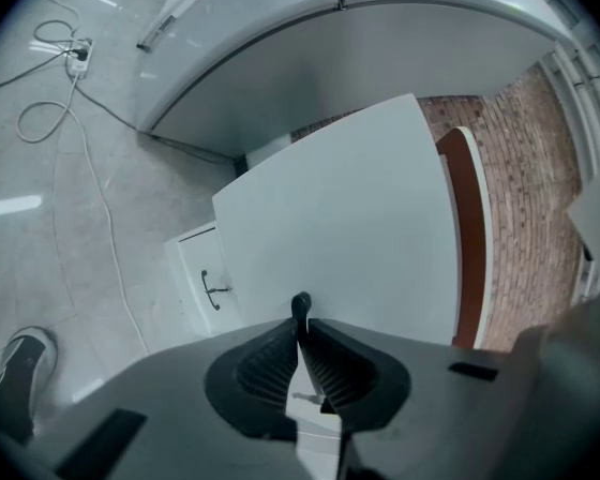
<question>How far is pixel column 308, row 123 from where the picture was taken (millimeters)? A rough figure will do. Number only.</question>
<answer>638</answer>
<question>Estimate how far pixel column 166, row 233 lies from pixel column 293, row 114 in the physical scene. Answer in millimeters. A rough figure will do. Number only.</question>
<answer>631</answer>
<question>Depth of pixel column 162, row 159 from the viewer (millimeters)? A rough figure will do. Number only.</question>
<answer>424</answer>
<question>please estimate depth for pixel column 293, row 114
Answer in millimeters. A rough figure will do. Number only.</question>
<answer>541</answer>
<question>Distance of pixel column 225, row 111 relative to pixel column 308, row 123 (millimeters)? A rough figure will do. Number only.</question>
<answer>374</answer>
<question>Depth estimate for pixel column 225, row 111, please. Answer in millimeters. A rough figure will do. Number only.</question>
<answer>417</answer>
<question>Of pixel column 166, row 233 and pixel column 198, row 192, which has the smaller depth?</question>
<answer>pixel column 166, row 233</answer>
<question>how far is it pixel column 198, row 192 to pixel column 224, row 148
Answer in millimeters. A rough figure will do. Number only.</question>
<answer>242</answer>
